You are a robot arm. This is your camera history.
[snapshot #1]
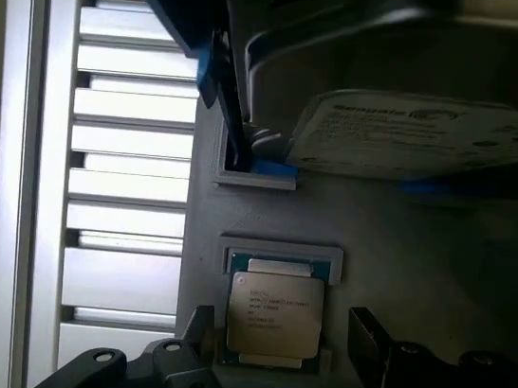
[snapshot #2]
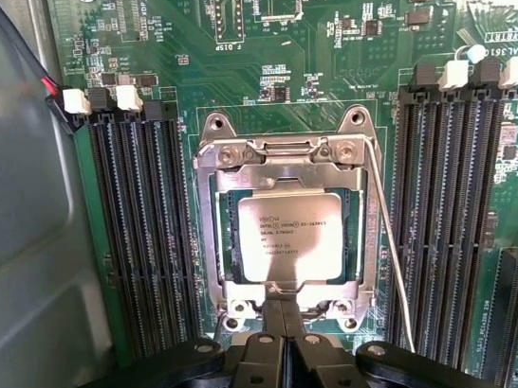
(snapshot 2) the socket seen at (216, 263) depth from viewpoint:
168 mm.
